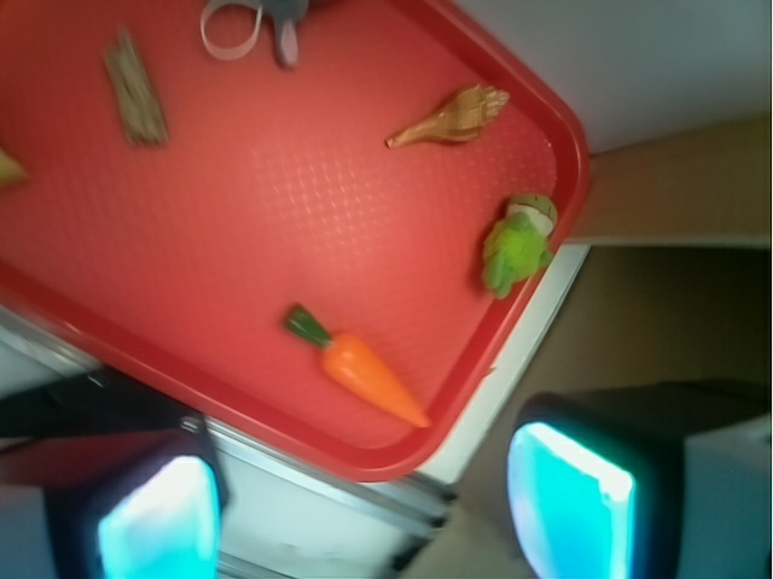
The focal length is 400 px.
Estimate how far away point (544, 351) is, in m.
0.301
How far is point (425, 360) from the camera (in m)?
0.289
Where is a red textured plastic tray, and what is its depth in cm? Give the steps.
Position in the image: (167, 258)
Edges: (294, 71), (294, 454)
Size in the image = 454 − 71 = 383 px
Physical size ≈ 24.4 cm
Depth = focal length × physical size / size in the image = 400 × 24.4 / 383 = 25.5 cm
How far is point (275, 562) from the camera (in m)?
0.305
